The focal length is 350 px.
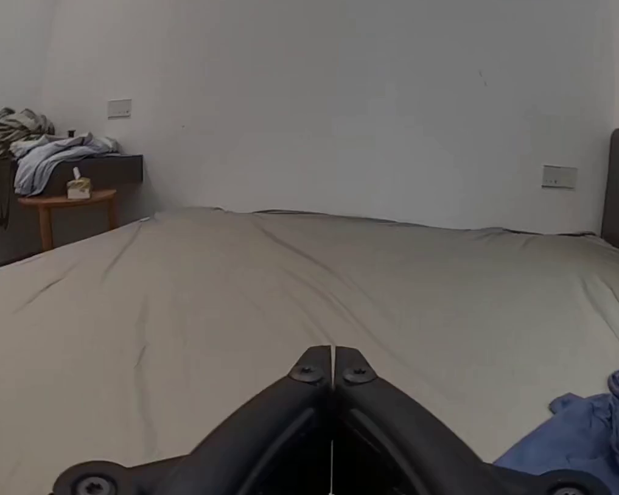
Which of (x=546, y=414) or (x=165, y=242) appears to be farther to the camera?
(x=165, y=242)

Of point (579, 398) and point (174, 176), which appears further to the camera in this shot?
point (174, 176)

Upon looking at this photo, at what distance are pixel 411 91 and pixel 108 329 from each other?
1.337m

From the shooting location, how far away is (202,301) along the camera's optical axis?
70.3 cm

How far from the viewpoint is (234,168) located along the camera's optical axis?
1562mm

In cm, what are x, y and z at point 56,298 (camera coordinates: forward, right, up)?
(63.3, -55.1, -13.1)

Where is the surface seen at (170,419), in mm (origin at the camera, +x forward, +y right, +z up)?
(384, -174, -218)

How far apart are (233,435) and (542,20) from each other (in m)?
1.741

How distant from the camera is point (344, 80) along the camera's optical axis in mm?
1340

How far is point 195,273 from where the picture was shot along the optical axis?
33.19 inches

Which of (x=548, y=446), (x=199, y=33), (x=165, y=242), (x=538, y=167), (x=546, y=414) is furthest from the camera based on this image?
(x=199, y=33)

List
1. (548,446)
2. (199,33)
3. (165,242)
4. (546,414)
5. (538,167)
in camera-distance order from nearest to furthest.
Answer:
(548,446) < (546,414) < (165,242) < (538,167) < (199,33)

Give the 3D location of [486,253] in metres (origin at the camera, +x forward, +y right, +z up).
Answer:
(1.051, 0.583, -0.034)

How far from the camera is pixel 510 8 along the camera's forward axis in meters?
1.072

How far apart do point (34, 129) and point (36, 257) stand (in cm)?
109.5

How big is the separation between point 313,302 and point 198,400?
34.9 cm

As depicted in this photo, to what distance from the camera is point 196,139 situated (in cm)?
156.2

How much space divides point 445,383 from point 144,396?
1.367ft

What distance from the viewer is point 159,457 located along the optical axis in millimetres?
323

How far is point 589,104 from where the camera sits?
1.101 meters

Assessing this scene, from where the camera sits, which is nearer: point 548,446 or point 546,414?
point 548,446

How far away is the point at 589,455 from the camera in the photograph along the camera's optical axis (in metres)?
0.272

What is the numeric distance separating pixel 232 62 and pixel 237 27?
0.176 metres
